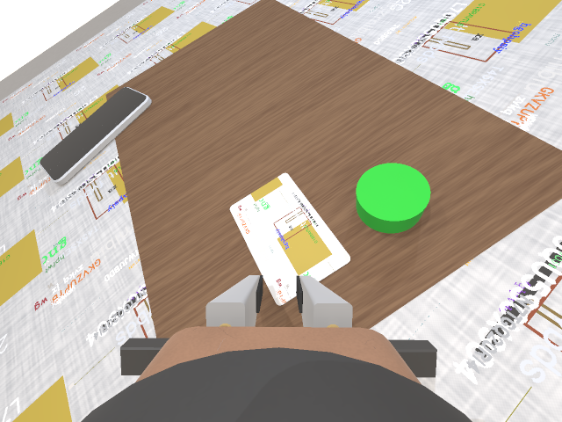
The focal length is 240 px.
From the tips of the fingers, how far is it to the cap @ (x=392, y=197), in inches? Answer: 3 in, roughly.
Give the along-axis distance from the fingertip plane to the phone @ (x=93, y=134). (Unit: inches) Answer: 6 in from the fingertips.
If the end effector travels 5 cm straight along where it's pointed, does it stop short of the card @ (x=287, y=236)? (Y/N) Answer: N
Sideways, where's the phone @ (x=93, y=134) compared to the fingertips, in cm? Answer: Estimate: 22 cm to the left.
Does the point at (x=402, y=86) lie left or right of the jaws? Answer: Pretty sure it's right.
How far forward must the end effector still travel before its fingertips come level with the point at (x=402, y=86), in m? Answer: Close to 0.07 m.
